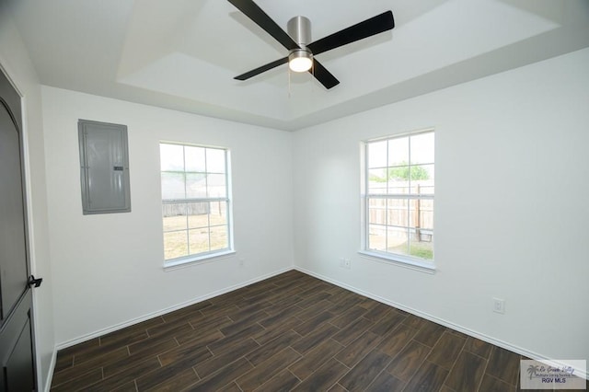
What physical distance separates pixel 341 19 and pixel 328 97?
974 mm

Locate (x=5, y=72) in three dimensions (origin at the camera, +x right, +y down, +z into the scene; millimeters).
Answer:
(-1568, -673, 1279)

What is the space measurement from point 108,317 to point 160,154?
1914mm

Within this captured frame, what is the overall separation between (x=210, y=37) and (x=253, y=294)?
3166mm

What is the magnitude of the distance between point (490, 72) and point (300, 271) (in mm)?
3653

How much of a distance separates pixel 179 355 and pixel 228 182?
2.20 m

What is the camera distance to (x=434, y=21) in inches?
79.3

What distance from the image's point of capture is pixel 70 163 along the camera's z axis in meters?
2.33

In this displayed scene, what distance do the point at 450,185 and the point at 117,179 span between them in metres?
3.59

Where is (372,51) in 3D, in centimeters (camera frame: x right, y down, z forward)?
(81, -149, 244)

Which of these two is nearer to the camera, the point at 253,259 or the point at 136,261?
the point at 136,261

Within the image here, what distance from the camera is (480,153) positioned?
2295 millimetres

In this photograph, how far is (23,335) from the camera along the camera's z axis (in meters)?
1.32

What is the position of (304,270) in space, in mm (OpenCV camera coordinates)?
(172, 1336, 4191)

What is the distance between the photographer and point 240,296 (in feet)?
11.0

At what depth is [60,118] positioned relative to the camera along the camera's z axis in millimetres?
2283

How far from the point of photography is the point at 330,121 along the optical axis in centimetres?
363

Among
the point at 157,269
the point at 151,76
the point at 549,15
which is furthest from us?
the point at 157,269

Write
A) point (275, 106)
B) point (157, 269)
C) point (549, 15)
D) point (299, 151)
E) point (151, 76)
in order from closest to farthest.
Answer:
point (549, 15), point (151, 76), point (157, 269), point (275, 106), point (299, 151)

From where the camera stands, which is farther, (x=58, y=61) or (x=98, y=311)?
(x=98, y=311)

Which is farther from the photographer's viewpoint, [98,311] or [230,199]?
[230,199]

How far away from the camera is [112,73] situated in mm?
2051

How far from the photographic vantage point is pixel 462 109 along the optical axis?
7.82ft
